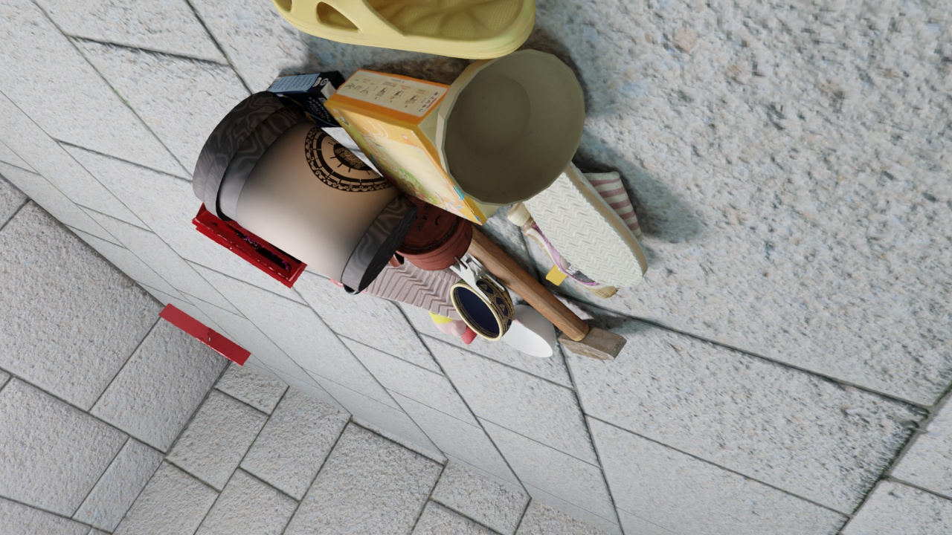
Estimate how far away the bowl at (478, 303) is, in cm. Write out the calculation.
Edges: (454, 284), (508, 329)
True span ≈ 11.3 cm
Span in the image = √((508 - 454)² + (329 - 284)²) = 70 px
Focal length ≈ 680 px
Depth = focal length · true span / span in the image = 680 · 11.3 / 70 = 109.8 cm
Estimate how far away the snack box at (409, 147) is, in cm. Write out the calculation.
Edges: (355, 71), (486, 221)
True span ≈ 22.4 cm
Span in the image = √((486 - 355)² + (221 - 71)²) = 199 px
Depth = focal length · true span / span in the image = 680 · 22.4 / 199 = 76.5 cm
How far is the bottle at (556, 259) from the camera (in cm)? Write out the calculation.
Edges: (509, 209), (609, 297)
True span ≈ 16.7 cm
Span in the image = √((609 - 509)² + (297 - 209)²) = 133 px
Depth = focal length · true span / span in the image = 680 · 16.7 / 133 = 85.4 cm
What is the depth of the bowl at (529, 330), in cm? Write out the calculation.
Edges: (503, 335), (552, 354)
True span ≈ 8.9 cm
Span in the image = √((552 - 503)² + (354 - 335)²) = 53 px
Depth = focal length · true span / span in the image = 680 · 8.9 / 53 = 114.2 cm
